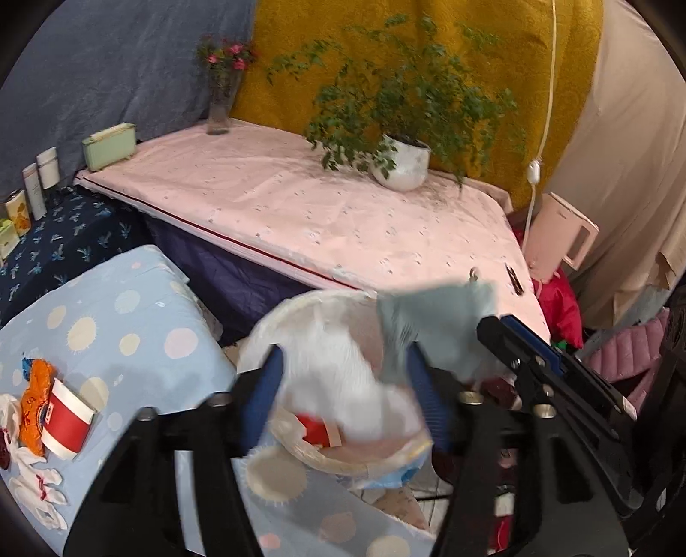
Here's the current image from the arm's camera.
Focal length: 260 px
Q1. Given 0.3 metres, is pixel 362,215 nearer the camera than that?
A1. no

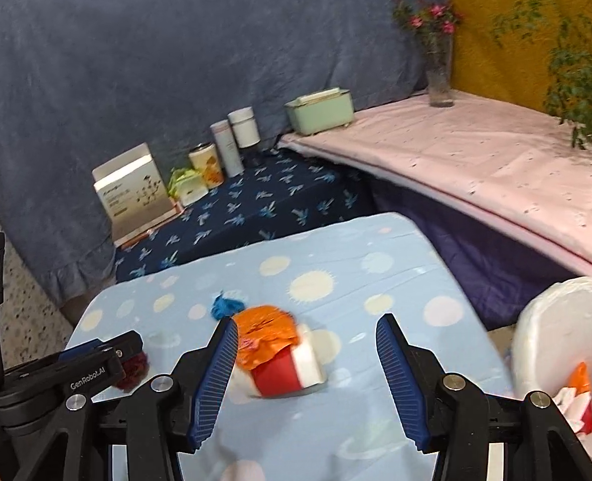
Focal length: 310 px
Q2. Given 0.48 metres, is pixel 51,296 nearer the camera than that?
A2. no

